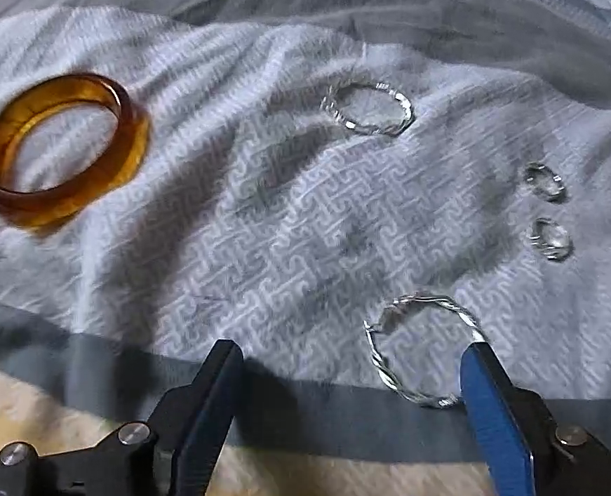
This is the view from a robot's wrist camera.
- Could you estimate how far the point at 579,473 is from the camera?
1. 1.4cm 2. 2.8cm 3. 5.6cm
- 3
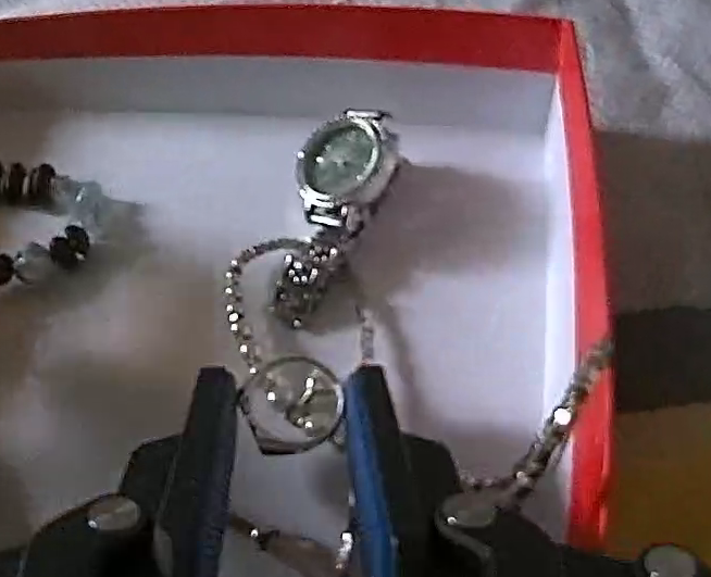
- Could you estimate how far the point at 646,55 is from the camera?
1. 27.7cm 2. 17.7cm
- 2
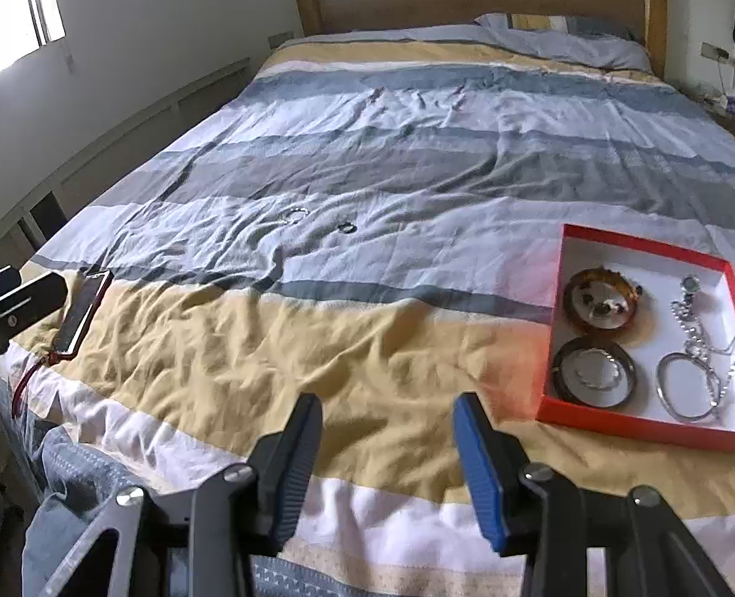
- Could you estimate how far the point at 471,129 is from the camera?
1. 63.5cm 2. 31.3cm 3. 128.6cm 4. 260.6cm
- 1
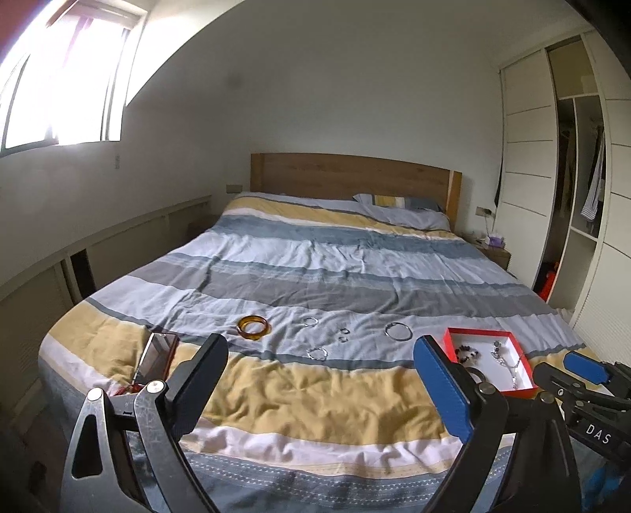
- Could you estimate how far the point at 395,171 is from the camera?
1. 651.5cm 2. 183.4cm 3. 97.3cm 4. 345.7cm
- 2
